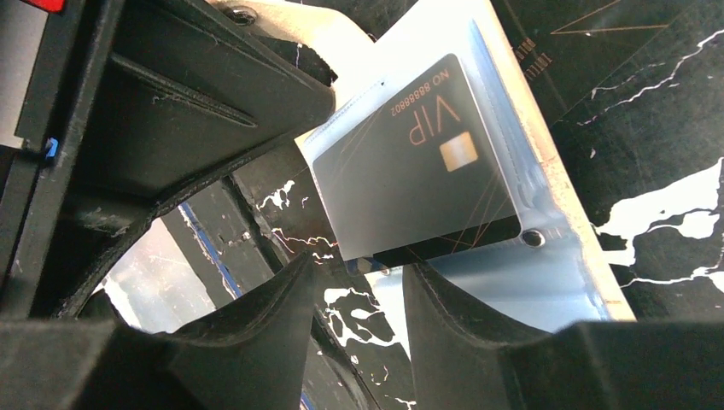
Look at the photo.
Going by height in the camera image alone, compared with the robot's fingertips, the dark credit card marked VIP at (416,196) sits higher.
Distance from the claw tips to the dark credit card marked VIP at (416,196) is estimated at 37 millimetres.
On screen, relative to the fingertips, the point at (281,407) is lower.
